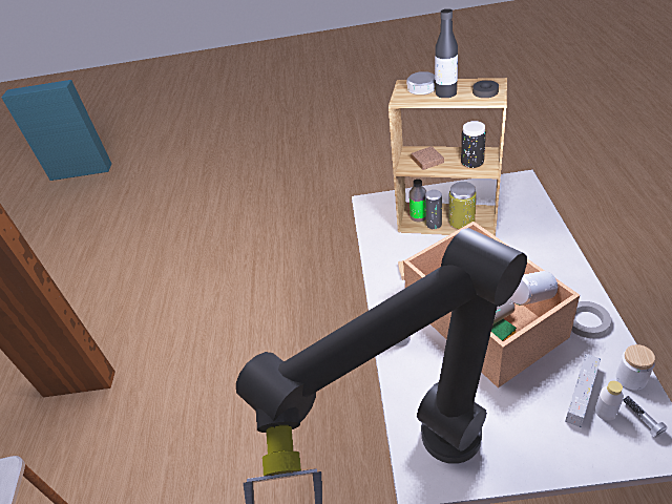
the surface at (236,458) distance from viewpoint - 7 feet
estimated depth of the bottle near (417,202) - 6 feet
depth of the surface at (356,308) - 9 feet
